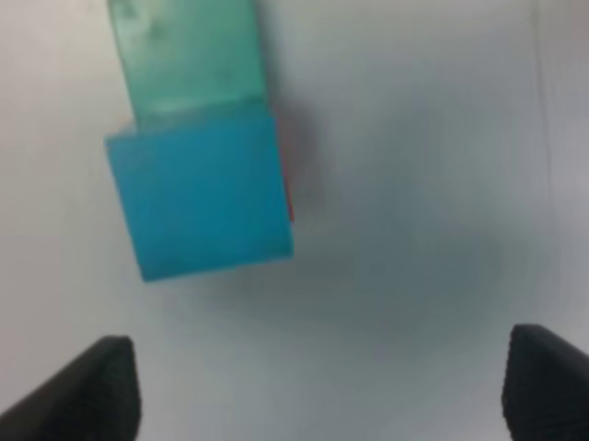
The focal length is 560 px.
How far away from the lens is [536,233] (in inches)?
10.24

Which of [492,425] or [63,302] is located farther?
[492,425]

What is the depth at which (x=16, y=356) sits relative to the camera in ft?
0.790

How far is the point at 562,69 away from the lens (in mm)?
238

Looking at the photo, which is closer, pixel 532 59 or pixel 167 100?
pixel 167 100

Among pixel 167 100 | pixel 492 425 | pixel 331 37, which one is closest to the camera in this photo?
pixel 167 100

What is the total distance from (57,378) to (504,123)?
207mm

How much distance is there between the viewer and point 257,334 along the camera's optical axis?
0.254 meters

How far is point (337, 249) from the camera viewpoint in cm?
24.8

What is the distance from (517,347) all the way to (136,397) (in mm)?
79

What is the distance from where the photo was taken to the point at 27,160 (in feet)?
0.723

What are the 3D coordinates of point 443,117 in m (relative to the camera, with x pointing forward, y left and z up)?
(0.237, -0.062, 0.044)

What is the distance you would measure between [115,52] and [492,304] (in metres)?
0.199

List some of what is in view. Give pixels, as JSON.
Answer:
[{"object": "blue cube", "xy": [199, 198]}]

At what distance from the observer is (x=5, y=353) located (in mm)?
240

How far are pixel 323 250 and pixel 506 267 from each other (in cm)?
8.8

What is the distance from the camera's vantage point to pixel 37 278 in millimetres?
233

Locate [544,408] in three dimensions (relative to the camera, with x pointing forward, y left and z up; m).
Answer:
(0.104, -0.046, -0.035)
